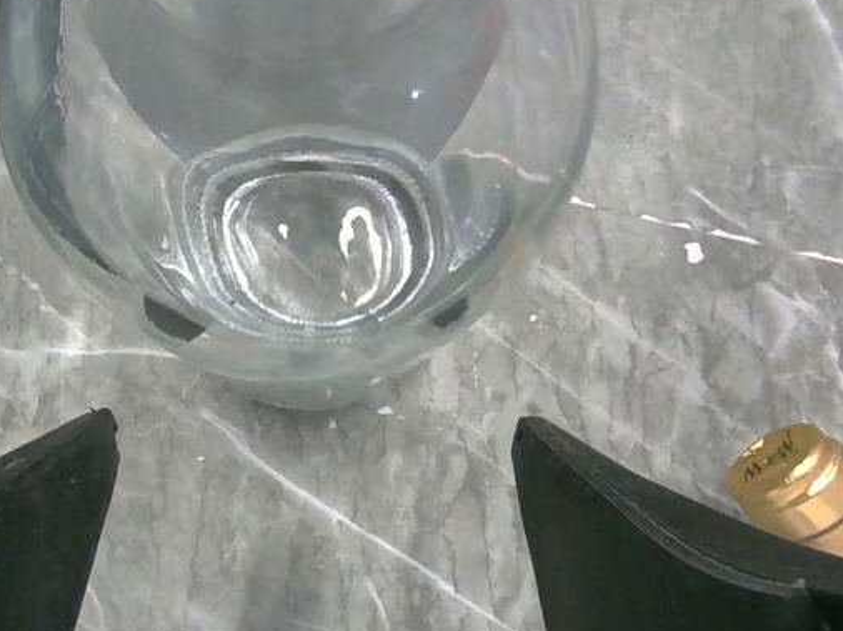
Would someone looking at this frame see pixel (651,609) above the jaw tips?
no
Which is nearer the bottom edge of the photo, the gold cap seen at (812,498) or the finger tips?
the gold cap seen at (812,498)
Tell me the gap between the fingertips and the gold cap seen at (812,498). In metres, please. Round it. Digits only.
0.13
